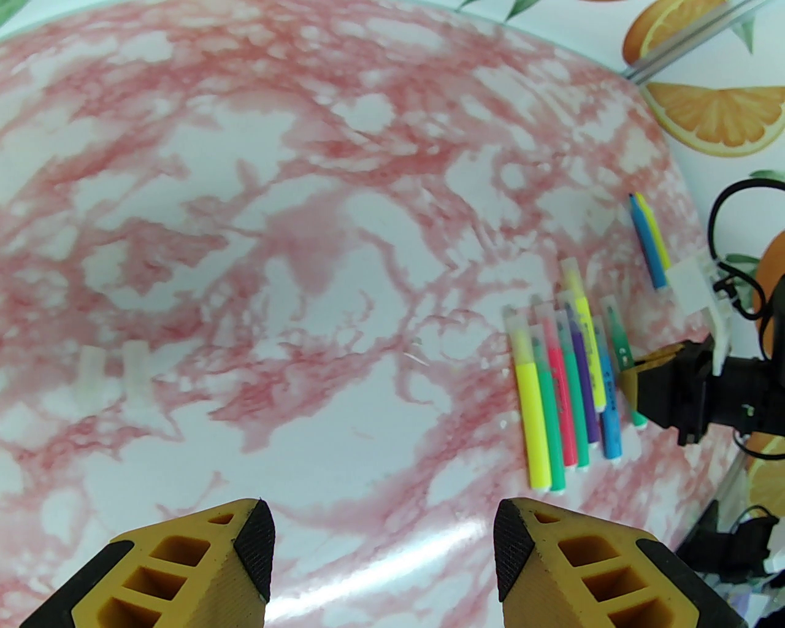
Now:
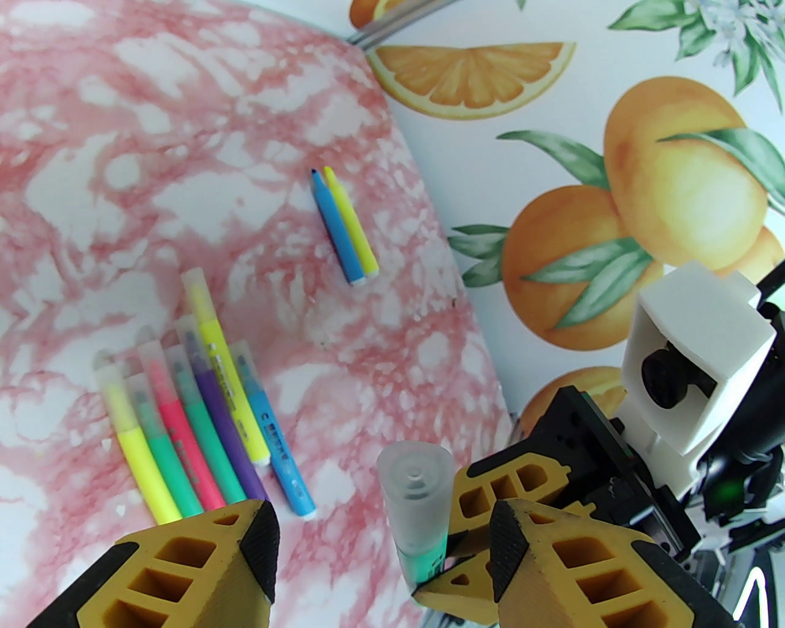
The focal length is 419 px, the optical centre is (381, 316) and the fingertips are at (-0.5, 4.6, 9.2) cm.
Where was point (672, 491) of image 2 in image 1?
out of view
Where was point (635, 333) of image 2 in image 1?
out of view
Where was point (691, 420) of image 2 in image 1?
out of view
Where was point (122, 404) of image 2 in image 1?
[526, 343]
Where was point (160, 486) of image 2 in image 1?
[540, 409]
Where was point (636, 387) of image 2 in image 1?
out of view
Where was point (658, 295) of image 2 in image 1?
out of view
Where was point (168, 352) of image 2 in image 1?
[556, 313]
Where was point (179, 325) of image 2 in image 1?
[560, 297]
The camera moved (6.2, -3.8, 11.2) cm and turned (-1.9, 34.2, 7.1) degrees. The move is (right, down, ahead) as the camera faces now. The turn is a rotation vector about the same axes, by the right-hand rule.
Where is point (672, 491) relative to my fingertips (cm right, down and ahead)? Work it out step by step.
In image 1: out of view, so can't triangulate
Estimated depth: about 12.1 cm
Right of the camera: about 11.6 cm
Down from the camera: about 7.0 cm
Offset = (right, down, depth) - fingertips = (11.6, 7.0, 12.1) - (-0.5, 4.6, 9.2) = (12.1, 2.4, 2.9) cm
Between the fingers? no
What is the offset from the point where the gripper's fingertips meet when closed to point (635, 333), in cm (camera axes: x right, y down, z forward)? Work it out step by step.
In image 1: out of view, so can't triangulate
Estimated depth: about 10.6 cm
Right of the camera: about 7.5 cm
Down from the camera: about 0.5 cm
Offset = (right, down, depth) - fingertips = (7.5, 0.5, 10.6) - (-0.5, 4.6, 9.2) = (8.0, -4.1, 1.4) cm
Between the fingers? no
